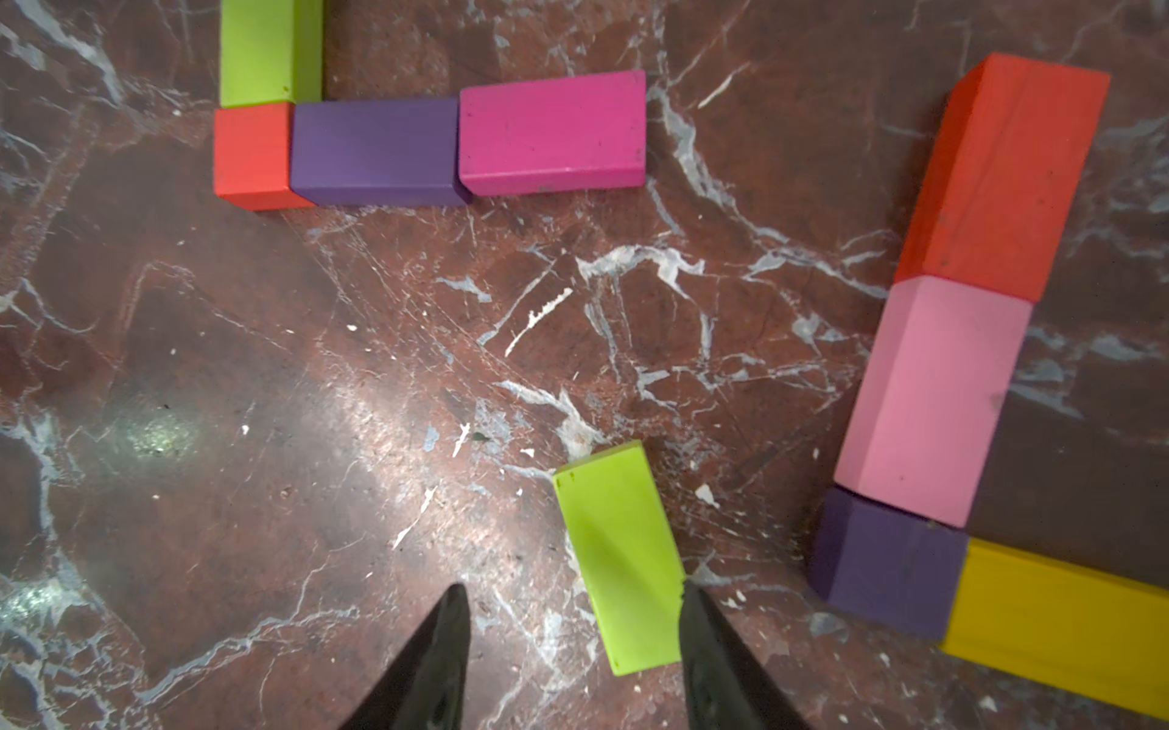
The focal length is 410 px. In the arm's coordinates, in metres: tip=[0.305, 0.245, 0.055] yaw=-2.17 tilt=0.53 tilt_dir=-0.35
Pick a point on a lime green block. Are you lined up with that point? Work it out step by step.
Lime green block: at (606, 493)
Going straight down, the gripper lands at: (588, 547)
Offset right in the image ~ 0.006 m
Offset up in the image ~ 0.016 m
Image right, in the arm's axes = (cos(yaw), sin(yaw)) = (cos(-2.17), sin(-2.17)) = (-0.564, -0.826)
Image up, in the arm's axes = (-sin(yaw), cos(yaw)) = (0.826, -0.564)
Move = offset right * image right + offset up * image up = 0.006 * (-0.564, -0.826) + 0.016 * (0.826, -0.564) = (0.010, -0.014) m
New position = tip + move = (0.305, 0.245) + (0.010, -0.014) = (0.315, 0.231) m
Length of the move = sqrt(0.010**2 + (-0.014)**2) = 0.017 m
Lined up (within 0.02 m)? 0.017 < 0.02, so yes
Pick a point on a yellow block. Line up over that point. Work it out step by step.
Yellow block: at (1053, 622)
Going straight down, the gripper lands at: (588, 547)
Offset right in the image ~ 0.126 m
Offset up in the image ~ -0.012 m
Image right, in the arm's axes = (cos(yaw), sin(yaw)) = (cos(-2.17), sin(-2.17)) = (-0.564, -0.826)
Image up, in the arm's axes = (-sin(yaw), cos(yaw)) = (0.826, -0.564)
Move = offset right * image right + offset up * image up = 0.126 * (-0.564, -0.826) + (-0.012) * (0.826, -0.564) = (-0.081, -0.097) m
New position = tip + move = (0.305, 0.245) + (-0.081, -0.097) = (0.224, 0.148) m
Length of the move = sqrt((-0.081)**2 + (-0.097)**2) = 0.126 m
Lined up to begin with (within 0.02 m)? 0.126 >= 0.02, so no
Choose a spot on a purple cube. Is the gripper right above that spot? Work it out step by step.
Purple cube: at (375, 153)
Going straight down, the gripper lands at: (588, 547)
Offset right in the image ~ -0.073 m
Offset up in the image ~ 0.119 m
Image right, in the arm's axes = (cos(yaw), sin(yaw)) = (cos(-2.17), sin(-2.17)) = (-0.564, -0.826)
Image up, in the arm's axes = (-sin(yaw), cos(yaw)) = (0.826, -0.564)
Move = offset right * image right + offset up * image up = -0.073 * (-0.564, -0.826) + 0.119 * (0.826, -0.564) = (0.139, -0.007) m
New position = tip + move = (0.305, 0.245) + (0.139, -0.007) = (0.444, 0.238) m
Length of the move = sqrt(0.139**2 + (-0.007)**2) = 0.139 m
Lined up (within 0.02 m)? 0.139 >= 0.02, so no
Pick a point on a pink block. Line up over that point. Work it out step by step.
Pink block: at (545, 135)
Going straight down, the gripper lands at: (588, 547)
Offset right in the image ~ -0.014 m
Offset up in the image ~ 0.120 m
Image right, in the arm's axes = (cos(yaw), sin(yaw)) = (cos(-2.17), sin(-2.17)) = (-0.564, -0.826)
Image up, in the arm's axes = (-sin(yaw), cos(yaw)) = (0.826, -0.564)
Move = offset right * image right + offset up * image up = -0.014 * (-0.564, -0.826) + 0.120 * (0.826, -0.564) = (0.107, -0.056) m
New position = tip + move = (0.305, 0.245) + (0.107, -0.056) = (0.412, 0.189) m
Length of the move = sqrt(0.107**2 + (-0.056)**2) = 0.121 m
Lined up to begin with (within 0.02 m)? 0.121 >= 0.02, so no
